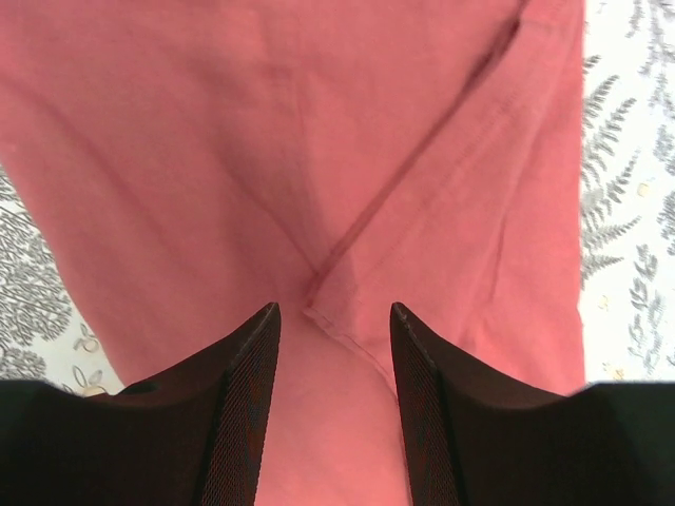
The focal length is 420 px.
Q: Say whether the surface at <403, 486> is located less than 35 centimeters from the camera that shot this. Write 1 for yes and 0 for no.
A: 1
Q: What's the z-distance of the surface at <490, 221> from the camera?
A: Roughly 20.6 centimeters
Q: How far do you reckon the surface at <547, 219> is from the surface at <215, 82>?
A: Roughly 17.9 centimeters
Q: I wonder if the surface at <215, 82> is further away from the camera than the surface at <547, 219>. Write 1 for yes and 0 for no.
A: 0
